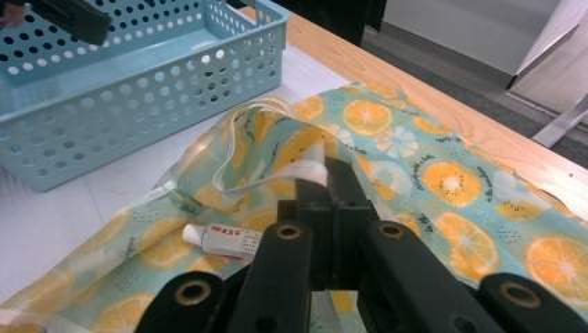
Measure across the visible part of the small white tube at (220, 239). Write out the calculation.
True span ≈ 2.1 cm
Edge pixels: (218, 254), (224, 224)
Apparent span = sqrt((224 - 218)^2 + (254 - 224)^2) = 31 px
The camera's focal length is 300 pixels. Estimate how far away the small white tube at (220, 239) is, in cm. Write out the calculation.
Distance from the camera = focal length * true span / apparent span = 300 * 2.1 / 31 = 20.3 cm
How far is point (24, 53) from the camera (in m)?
0.348
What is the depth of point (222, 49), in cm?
28.4
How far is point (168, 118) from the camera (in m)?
0.292
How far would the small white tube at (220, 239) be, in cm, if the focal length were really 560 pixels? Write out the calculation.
Distance from the camera = focal length * true span / apparent span = 560 * 2.1 / 31 = 37.9 cm
